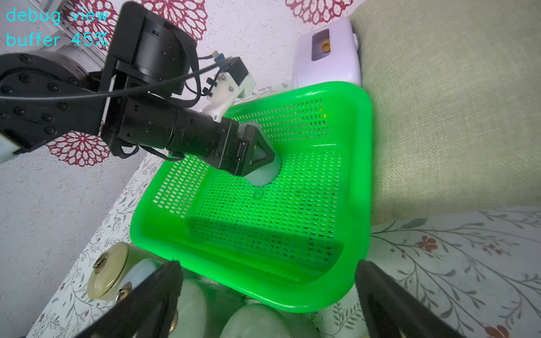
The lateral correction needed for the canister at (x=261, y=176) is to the left.
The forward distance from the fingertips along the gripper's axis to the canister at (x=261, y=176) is 9.4 inches.
